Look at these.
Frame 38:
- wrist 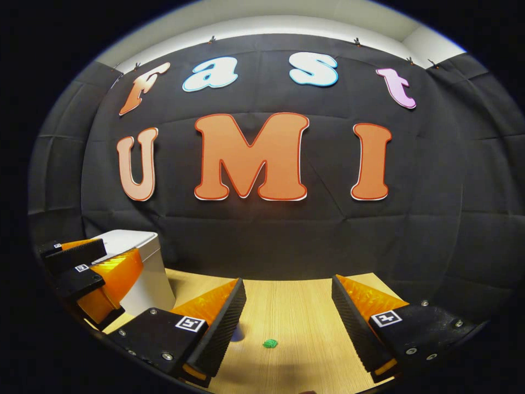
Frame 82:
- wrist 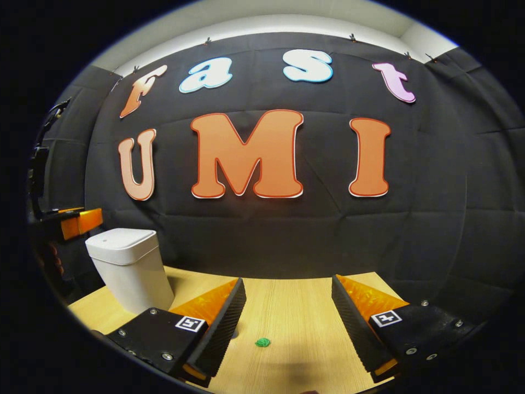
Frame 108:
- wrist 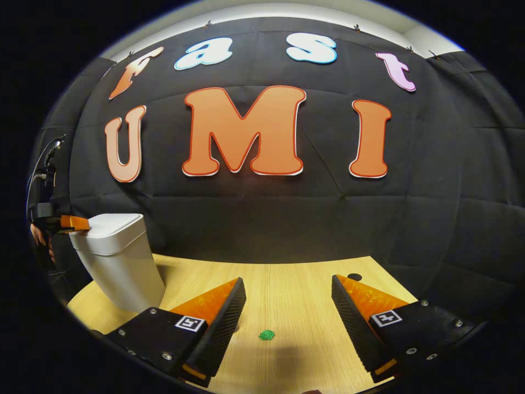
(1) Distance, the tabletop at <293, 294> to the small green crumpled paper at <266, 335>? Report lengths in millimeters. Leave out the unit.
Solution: 187
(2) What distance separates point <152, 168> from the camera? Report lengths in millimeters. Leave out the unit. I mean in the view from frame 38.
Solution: 537
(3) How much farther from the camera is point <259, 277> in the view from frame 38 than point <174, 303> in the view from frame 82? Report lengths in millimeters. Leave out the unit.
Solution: 183
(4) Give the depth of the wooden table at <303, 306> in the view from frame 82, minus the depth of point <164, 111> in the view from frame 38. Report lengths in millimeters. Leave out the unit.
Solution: -81
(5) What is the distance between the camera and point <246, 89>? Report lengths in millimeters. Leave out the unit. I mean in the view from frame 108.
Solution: 423
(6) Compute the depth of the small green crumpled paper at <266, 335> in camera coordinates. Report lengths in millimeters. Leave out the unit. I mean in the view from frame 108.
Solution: 263
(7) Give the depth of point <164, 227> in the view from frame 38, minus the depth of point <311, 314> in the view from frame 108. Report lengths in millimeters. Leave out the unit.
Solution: 245
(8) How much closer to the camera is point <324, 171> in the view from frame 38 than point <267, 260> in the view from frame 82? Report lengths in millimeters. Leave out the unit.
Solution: 83
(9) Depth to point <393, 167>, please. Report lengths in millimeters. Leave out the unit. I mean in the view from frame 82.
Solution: 476
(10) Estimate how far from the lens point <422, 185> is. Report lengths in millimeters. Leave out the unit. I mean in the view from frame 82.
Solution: 464
